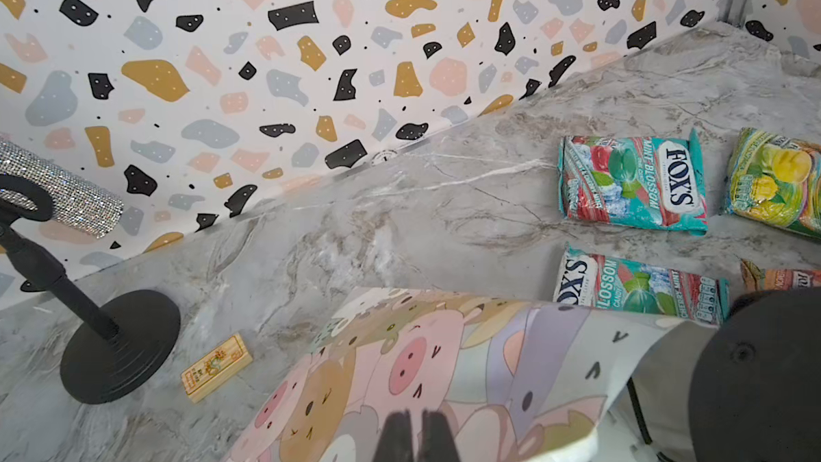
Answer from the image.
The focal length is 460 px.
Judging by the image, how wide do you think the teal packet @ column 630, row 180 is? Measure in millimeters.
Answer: 146 mm.
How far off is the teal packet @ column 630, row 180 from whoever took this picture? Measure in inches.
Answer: 18.9 in.
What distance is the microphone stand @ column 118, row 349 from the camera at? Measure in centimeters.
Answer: 45.9 cm.
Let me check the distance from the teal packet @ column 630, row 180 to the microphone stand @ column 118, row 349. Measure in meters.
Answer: 0.546 m.
